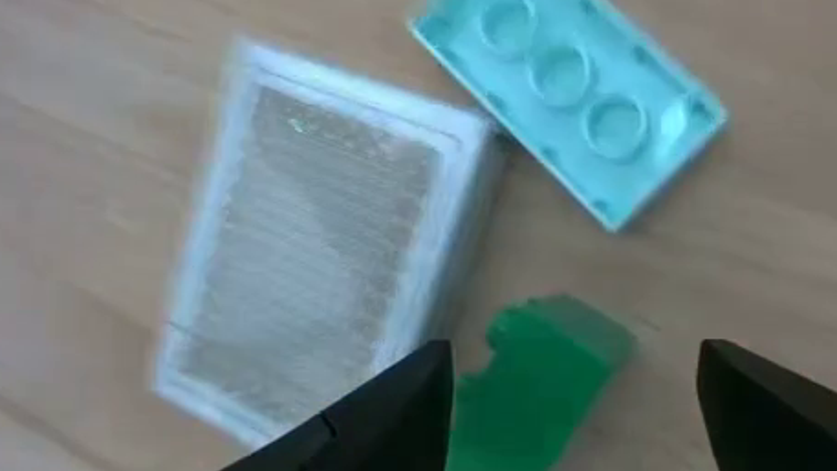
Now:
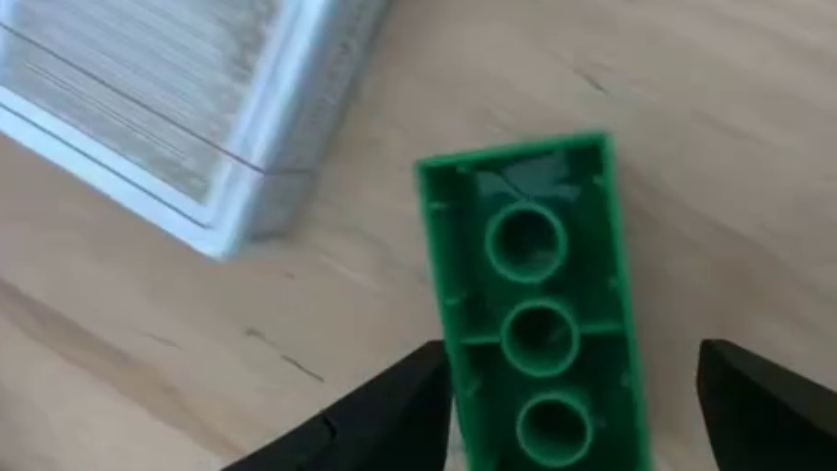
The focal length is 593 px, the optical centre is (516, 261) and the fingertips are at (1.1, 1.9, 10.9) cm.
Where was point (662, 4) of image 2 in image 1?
[691, 256]
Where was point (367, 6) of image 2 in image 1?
[460, 271]
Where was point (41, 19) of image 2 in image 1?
[216, 325]
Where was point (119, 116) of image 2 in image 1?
[277, 394]
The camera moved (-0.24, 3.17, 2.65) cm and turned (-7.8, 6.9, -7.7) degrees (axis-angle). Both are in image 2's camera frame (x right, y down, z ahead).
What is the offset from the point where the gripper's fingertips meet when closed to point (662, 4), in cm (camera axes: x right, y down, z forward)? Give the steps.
Same point in image 1: (691, 256)
Lens distortion: small
Without the rotation = (691, 256) rotated by (7.8, -6.9, 7.7) degrees = (621, 195)
Parallax in y = 195 - 4 = 191 px
Pixels from centre = 195 - 261 = -66 px
Depth = (focal length * move down - pixels from centre * move ahead) / parallax = (593 * 3.17 - (-66) * 2.65) / 191 = (1879.81 - (-174.9)) / 191 = 2054.71 / 191 = 10.8 cm
Right of the camera = (x - centre x) * depth / focal length = (662 - 516) * 10.8 / 593 = 2.7 cm
Down from the camera = (y - centre y) * depth / focal length = (4 - 261) * 10.8 / 593 = -4.7 cm
Offset = (right, down, depth) - fingertips = (2.7, -4.7, 10.8) - (1.1, 1.9, 10.9) = (1.6, -6.6, -0.1) cm
Is that point where the fingertips would close? no
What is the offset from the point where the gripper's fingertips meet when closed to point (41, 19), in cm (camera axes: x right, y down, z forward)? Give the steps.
Same point in image 1: (216, 325)
Lens distortion: small
Without the rotation = (216, 325) rotated by (7.8, -6.9, 7.7) degrees = (120, 197)
Parallax in y = 197 - 19 = 178 px
Pixels from centre = 197 - 261 = -64 px
Depth = (focal length * move down - pixels from centre * move ahead) / parallax = (593 * 3.17 - (-64) * 2.65) / 178 = (1879.81 - (-169.6)) / 178 = 2049.41 / 178 = 11.5 cm
Right of the camera ~ -9.4 cm
Down from the camera ~ -4.8 cm
Offset = (right, down, depth) - fingertips = (-9.4, -4.8, 11.5) - (1.1, 1.9, 10.9) = (-10.5, -6.7, 0.6) cm
Is that point where the fingertips would close? no
